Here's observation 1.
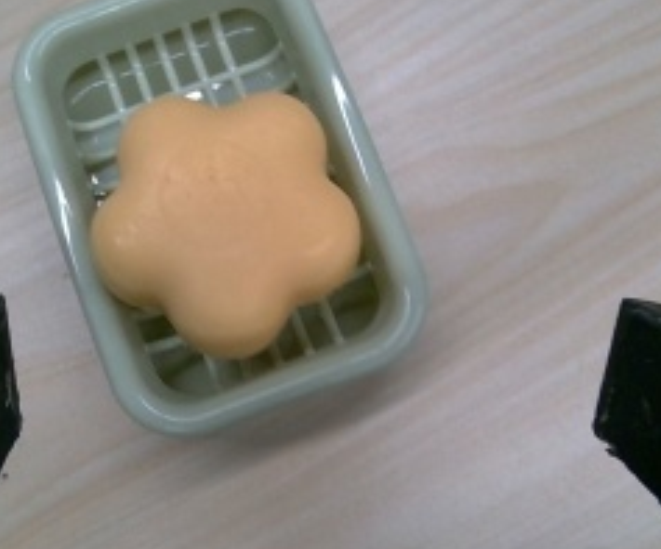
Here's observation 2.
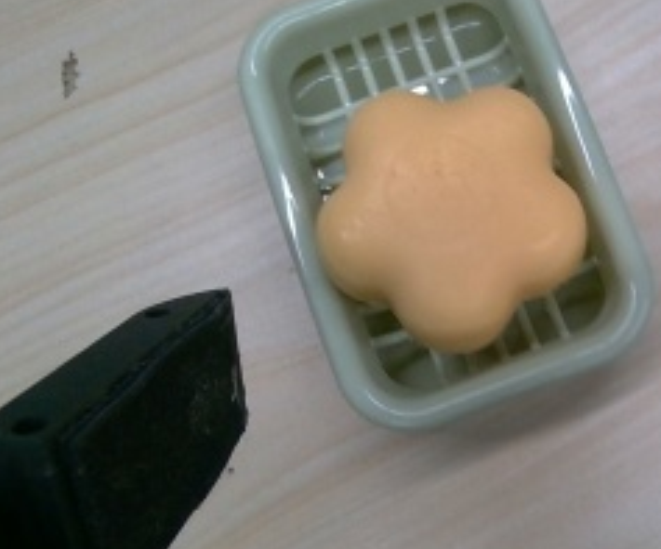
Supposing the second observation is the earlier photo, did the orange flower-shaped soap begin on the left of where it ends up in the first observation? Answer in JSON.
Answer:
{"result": "no"}
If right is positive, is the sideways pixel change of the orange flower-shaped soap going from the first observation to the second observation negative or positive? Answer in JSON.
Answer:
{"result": "positive"}
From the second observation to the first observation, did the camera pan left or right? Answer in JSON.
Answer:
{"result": "right"}
